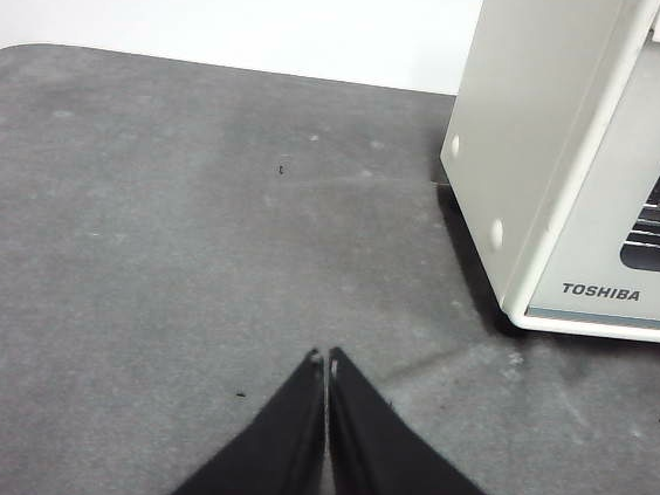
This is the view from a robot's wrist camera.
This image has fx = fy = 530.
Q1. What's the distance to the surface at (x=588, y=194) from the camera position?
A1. 23.9 cm

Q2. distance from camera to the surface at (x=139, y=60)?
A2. 65.1 cm

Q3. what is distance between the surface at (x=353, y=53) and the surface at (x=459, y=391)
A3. 50.6 cm

